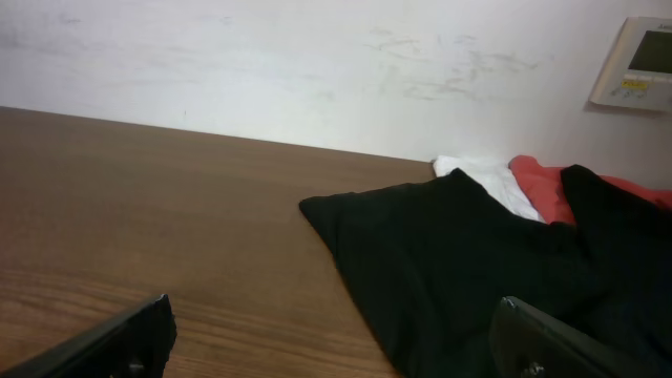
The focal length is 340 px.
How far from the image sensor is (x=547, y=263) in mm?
380

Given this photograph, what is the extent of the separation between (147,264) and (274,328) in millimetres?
152

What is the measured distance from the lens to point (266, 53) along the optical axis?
57.4 cm

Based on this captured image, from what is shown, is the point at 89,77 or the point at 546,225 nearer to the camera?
the point at 546,225

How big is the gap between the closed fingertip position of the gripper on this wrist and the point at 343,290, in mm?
247

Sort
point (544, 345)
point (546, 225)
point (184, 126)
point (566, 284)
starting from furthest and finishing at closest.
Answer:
point (184, 126) > point (546, 225) > point (566, 284) > point (544, 345)

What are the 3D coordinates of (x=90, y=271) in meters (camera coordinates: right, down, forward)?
(-0.234, 0.081, 0.326)

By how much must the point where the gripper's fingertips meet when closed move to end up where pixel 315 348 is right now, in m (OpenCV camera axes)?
(-0.014, 0.095, 0.181)

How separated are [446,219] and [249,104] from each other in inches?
15.59

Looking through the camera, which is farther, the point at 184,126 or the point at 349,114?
the point at 184,126

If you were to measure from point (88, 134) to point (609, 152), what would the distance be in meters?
0.92

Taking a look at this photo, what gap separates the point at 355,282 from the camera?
340 millimetres

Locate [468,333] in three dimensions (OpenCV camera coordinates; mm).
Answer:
(117, 125, 291)

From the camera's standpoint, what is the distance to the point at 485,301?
0.33 m

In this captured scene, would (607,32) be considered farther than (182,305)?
Yes

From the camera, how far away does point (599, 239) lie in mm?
405

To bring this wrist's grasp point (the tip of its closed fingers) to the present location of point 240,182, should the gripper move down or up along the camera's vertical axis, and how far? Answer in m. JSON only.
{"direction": "up", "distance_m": 0.043}

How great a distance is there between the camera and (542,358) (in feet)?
0.24

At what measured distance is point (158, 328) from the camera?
0.09 meters

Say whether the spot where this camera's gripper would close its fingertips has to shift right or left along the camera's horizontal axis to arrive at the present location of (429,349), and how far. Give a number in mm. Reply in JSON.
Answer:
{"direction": "right", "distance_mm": 79}

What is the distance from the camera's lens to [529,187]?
534 millimetres

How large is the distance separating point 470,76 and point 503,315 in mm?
545

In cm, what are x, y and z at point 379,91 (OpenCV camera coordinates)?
(8.0, -16.4, 58.4)

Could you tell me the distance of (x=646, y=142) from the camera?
57.3 centimetres

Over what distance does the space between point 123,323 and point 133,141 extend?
0.61 m

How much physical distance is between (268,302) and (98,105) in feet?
1.91

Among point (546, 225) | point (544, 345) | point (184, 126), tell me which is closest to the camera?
point (544, 345)
